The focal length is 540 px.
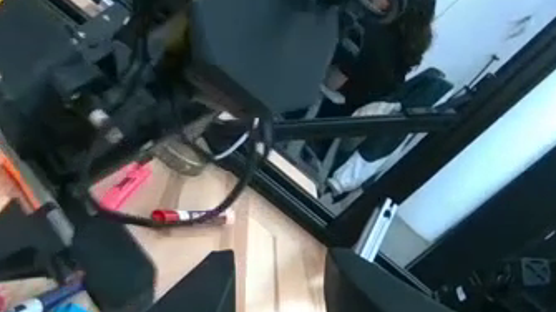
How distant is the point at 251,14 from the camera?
0.717 ft

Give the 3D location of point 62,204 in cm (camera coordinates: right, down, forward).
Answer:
(-9.9, 2.2, 23.8)

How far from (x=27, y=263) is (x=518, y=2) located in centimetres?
410.6

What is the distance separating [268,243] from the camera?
615 mm

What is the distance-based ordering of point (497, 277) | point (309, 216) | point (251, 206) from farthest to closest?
point (497, 277) → point (309, 216) → point (251, 206)

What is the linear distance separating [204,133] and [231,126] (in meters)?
0.033

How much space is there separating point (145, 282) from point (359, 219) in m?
0.522

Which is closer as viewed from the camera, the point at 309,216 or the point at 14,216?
the point at 14,216

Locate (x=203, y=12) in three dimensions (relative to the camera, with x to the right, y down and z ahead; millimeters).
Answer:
(-29, -55, 207)

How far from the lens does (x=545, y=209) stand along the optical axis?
2.772 meters

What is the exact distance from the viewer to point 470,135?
65.9 cm

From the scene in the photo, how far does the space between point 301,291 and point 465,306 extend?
1.123ft

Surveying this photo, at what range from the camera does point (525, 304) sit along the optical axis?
2.525ft

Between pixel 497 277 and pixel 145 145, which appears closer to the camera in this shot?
pixel 145 145

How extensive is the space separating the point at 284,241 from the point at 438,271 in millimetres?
2718

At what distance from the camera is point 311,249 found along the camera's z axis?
69.4 cm

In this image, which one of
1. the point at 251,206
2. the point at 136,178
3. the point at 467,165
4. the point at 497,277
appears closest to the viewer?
the point at 136,178

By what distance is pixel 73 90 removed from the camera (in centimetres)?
20.8

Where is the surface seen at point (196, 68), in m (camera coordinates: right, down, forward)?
(-0.034, -0.035, 0.219)

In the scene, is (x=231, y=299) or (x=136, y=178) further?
(x=136, y=178)

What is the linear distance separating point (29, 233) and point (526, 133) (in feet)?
12.356

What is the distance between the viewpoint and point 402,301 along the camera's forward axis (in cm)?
8.2

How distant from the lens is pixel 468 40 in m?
3.848
